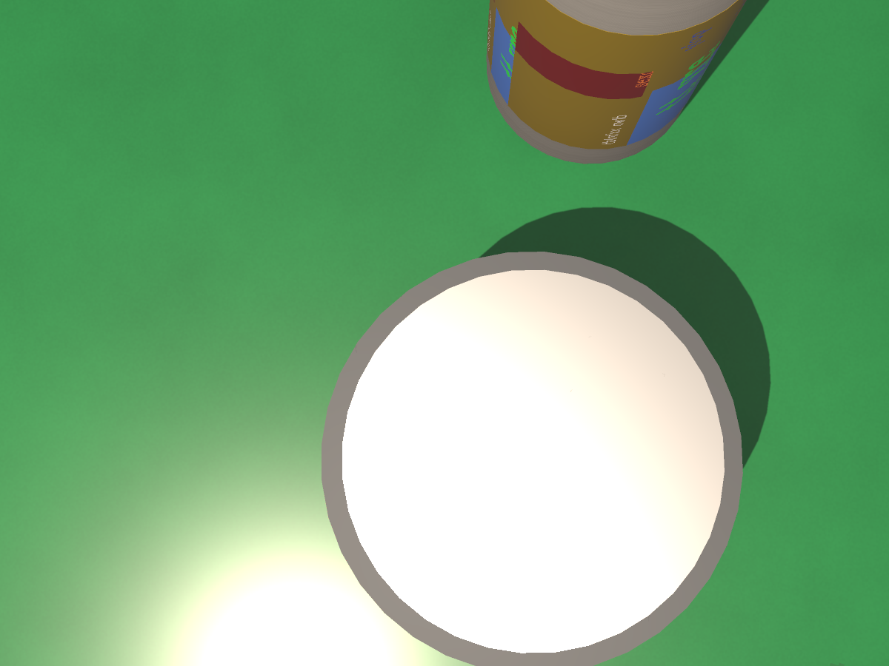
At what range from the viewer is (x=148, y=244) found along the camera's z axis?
346 millimetres

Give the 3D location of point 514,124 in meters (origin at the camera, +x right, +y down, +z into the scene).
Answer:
(0.018, -0.054, 0.343)

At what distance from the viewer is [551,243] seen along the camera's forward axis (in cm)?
34.5

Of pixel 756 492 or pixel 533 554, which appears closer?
pixel 533 554

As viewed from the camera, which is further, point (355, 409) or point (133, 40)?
point (133, 40)

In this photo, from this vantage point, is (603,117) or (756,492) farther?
(756,492)

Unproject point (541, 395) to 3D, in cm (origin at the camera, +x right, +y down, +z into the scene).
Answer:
(1.7, 1.1, 23.0)

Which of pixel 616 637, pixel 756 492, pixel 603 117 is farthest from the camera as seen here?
pixel 756 492

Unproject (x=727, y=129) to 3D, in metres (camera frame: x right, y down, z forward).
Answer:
(0.074, -0.053, 0.348)

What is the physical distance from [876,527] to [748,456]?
0.036 m

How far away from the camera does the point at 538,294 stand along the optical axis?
0.232m

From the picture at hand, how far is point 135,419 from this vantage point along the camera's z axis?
1.116 ft

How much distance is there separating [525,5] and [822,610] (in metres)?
0.171

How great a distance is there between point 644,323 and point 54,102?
19.2 centimetres

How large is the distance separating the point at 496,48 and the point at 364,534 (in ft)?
0.442

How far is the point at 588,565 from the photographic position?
226 millimetres

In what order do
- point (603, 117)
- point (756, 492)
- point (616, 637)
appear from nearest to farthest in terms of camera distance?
1. point (616, 637)
2. point (603, 117)
3. point (756, 492)

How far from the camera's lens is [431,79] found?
0.350m

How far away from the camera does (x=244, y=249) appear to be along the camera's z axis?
34.5 centimetres

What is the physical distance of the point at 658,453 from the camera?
0.228 m

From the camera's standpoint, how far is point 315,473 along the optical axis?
13.30 inches

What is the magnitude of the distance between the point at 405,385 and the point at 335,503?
0.024 metres

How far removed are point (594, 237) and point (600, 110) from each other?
0.052 metres
